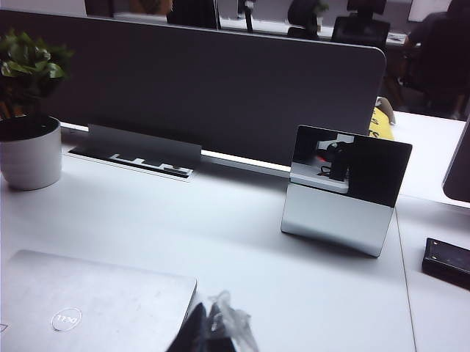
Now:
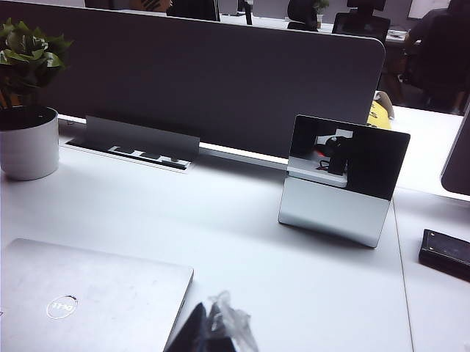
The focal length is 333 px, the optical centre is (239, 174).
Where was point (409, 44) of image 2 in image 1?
[409, 47]
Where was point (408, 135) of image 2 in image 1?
[410, 145]
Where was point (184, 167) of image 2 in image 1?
[186, 175]
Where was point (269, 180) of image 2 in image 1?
[271, 187]
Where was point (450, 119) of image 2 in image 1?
[451, 125]
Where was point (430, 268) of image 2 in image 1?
[433, 277]
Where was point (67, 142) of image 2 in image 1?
[69, 151]
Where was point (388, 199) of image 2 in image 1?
[391, 207]
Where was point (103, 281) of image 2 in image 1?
[106, 293]
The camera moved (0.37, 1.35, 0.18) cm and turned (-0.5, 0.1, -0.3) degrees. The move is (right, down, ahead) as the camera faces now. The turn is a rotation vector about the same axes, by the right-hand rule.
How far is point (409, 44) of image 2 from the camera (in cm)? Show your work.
Same point in image 1: (409, 47)
Lens distortion: small
Corrected for the turn = (409, 47) rotated by (0.5, -0.1, 0.3) degrees = (410, 45)
Parallax in x = 410 - 409 = 1 px, too small to triangulate
Estimated depth ~ 345.6 cm
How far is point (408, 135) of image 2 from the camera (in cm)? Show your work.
Same point in image 1: (410, 145)
Lens distortion: small
Corrected for the turn = (410, 145) rotated by (0.5, -0.1, 0.3) degrees = (410, 143)
Parallax in y = 143 - 135 = 8 px, too small to triangulate
Estimated depth ~ 56.5 cm
